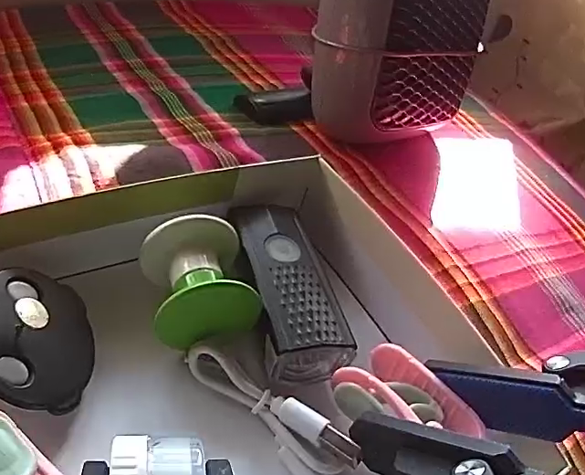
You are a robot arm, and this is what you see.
Can you estimate how far point column 450, row 181 is from point column 403, row 445 (m)?
Answer:
0.211 m
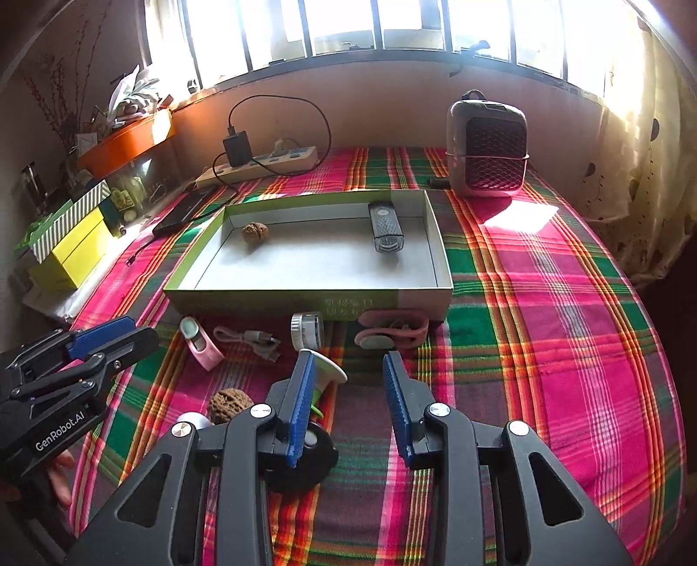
Can you estimate how far point column 306, row 329 is from point column 227, row 180 (m)?
Answer:
0.430 m
